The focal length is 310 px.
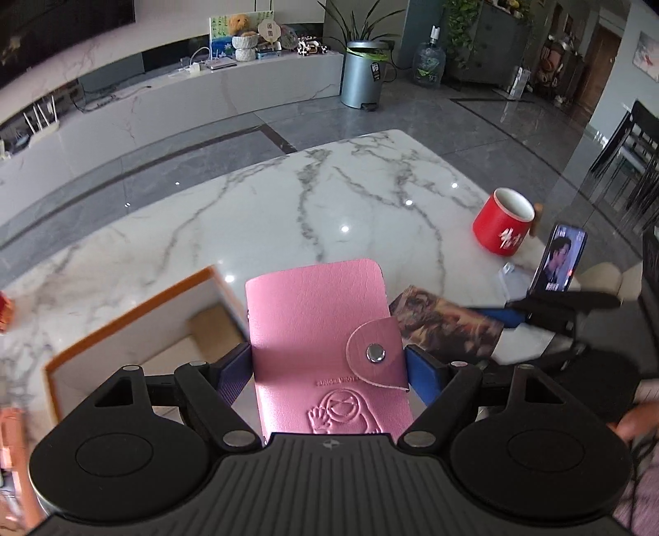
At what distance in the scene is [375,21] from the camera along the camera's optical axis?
4.900ft

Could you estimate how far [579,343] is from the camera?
13.8 cm

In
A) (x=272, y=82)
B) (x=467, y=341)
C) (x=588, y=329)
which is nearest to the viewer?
(x=588, y=329)

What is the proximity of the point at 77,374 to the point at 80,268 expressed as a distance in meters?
0.252

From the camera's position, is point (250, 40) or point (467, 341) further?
point (250, 40)

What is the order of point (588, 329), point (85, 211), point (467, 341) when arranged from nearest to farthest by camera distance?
point (588, 329) < point (467, 341) < point (85, 211)

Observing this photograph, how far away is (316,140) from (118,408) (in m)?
1.507

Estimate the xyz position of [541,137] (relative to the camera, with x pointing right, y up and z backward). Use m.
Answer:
(1.812, 1.188, -2.001)

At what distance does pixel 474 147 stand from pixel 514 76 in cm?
210.1

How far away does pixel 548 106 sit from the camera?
114.74 inches

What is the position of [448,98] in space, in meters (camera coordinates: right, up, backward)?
(0.948, 1.430, -2.073)

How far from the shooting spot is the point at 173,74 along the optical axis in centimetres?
123.8

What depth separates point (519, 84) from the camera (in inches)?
99.09

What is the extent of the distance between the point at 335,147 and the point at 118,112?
124.4cm

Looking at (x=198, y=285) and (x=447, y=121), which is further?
(x=447, y=121)

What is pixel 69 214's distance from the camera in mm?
1001

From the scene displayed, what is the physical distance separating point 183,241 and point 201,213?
6.5 centimetres

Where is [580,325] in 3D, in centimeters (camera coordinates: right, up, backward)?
(16.4, -3.2, -15.2)

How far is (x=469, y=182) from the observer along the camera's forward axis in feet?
2.004

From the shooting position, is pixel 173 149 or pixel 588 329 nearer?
pixel 588 329

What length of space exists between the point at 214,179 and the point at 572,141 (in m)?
3.418

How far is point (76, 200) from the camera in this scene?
3.456 ft

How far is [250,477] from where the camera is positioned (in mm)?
49
